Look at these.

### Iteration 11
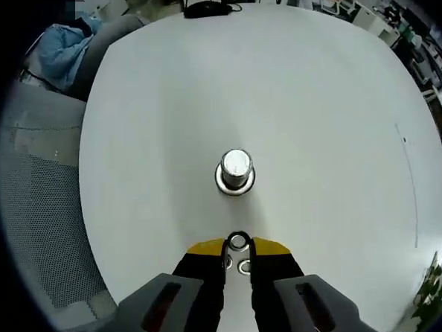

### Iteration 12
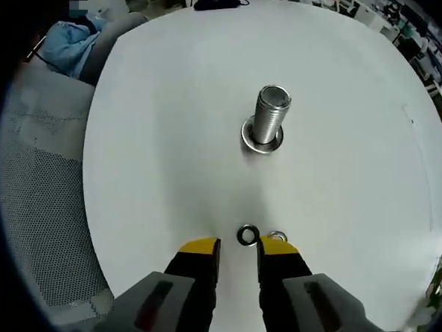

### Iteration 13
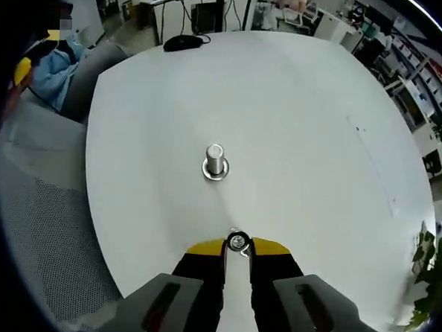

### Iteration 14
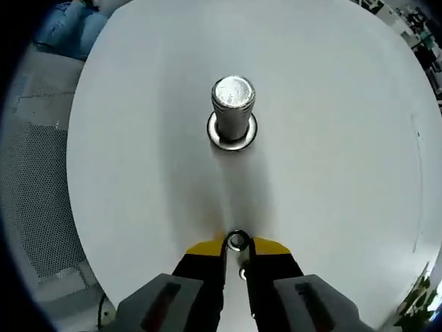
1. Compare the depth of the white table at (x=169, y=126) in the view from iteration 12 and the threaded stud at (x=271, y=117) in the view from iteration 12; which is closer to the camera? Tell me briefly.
The threaded stud is the nearer one.
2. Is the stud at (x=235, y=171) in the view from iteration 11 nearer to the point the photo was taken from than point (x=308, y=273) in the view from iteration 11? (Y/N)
Y
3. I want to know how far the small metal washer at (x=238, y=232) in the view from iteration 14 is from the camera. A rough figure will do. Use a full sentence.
The small metal washer at (x=238, y=232) in the view from iteration 14 sits about 118 mm away.
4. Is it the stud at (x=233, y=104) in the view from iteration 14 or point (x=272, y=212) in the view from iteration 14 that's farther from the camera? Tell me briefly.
Point (x=272, y=212) in the view from iteration 14.
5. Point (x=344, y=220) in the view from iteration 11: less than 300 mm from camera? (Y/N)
Y
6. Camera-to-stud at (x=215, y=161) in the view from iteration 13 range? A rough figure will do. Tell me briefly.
170 mm, roughly.
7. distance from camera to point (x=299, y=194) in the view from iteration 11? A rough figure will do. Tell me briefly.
The depth is 149 mm.
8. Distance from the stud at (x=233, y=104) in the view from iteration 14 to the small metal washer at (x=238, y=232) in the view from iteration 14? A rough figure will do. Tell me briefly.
The distance is about 98 mm.
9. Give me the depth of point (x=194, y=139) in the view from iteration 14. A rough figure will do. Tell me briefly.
That's 127 mm.
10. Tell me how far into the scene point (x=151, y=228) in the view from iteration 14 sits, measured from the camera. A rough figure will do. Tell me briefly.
About 124 mm from the camera.
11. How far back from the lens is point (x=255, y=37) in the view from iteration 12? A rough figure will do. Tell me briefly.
Roughly 184 mm.
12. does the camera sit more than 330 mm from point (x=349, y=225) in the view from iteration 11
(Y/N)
N
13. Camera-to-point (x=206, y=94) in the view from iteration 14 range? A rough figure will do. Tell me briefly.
It's roughly 129 mm from the lens.
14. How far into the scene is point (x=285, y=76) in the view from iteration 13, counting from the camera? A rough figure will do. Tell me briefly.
I'd estimate 314 mm.
